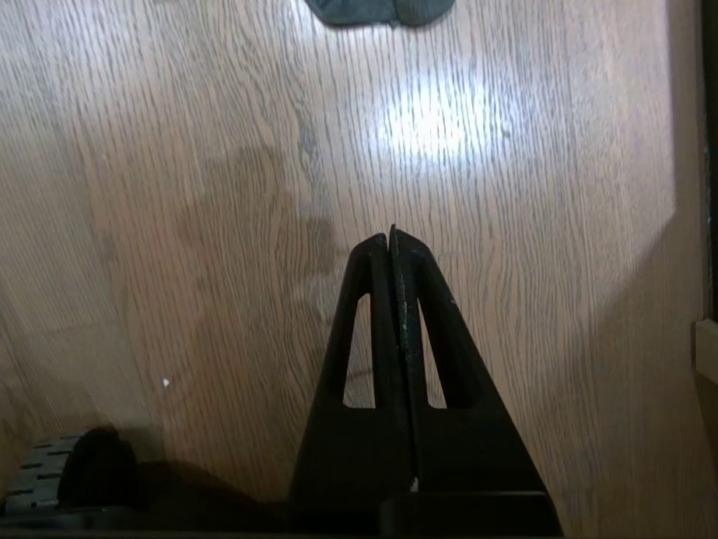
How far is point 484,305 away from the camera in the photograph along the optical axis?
1.771ft

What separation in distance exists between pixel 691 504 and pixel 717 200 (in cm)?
37.4

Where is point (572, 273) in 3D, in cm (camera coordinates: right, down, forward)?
(22.6, 0.3, 53.6)

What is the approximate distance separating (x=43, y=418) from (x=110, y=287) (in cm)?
18.2

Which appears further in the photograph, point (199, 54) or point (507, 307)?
point (507, 307)

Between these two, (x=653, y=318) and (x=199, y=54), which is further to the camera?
(x=653, y=318)

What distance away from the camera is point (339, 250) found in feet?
1.705

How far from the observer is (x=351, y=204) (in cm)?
51.0

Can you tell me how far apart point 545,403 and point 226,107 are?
47.1 centimetres

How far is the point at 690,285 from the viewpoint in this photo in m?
0.544

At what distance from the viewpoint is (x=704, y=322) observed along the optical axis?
21.42 inches

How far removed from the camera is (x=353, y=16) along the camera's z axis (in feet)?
1.510

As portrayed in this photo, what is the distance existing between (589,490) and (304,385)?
368 mm

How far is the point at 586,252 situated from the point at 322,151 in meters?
0.298

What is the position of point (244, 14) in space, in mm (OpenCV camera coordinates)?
(-111, -245, 469)

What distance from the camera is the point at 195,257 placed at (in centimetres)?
51.8

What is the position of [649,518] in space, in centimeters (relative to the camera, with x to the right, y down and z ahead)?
(35.5, 30.5, 61.4)

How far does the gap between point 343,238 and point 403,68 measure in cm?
17.7

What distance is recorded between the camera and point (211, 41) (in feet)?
1.552

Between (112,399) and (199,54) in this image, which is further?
(112,399)

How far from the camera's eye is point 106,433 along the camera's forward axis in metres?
0.536
